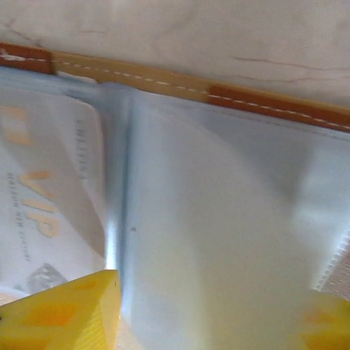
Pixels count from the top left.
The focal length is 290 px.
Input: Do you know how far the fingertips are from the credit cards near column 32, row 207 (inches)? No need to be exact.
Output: 2 inches
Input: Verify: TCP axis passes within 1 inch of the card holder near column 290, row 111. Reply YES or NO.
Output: NO
